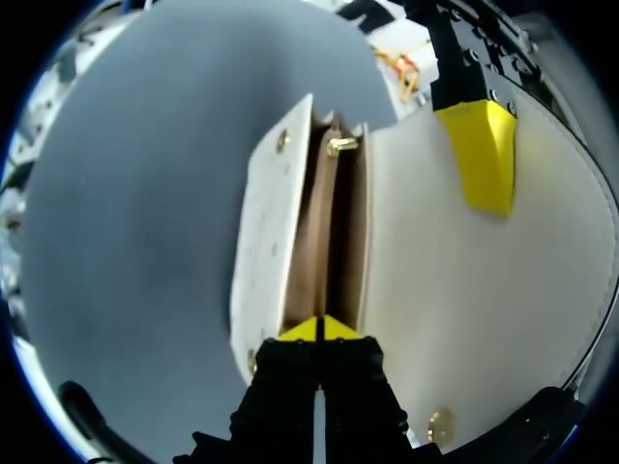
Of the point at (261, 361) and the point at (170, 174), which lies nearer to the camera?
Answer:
the point at (261, 361)
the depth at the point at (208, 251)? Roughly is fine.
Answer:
around 18 centimetres
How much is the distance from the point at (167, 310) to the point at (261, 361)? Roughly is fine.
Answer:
around 15 centimetres
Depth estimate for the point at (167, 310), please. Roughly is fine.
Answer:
around 15 centimetres
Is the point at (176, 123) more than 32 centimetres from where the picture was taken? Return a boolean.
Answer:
false
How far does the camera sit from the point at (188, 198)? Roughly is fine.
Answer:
around 17 centimetres
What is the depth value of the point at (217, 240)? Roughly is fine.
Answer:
around 19 centimetres
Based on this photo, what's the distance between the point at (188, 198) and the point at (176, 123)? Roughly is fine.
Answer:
around 10 centimetres
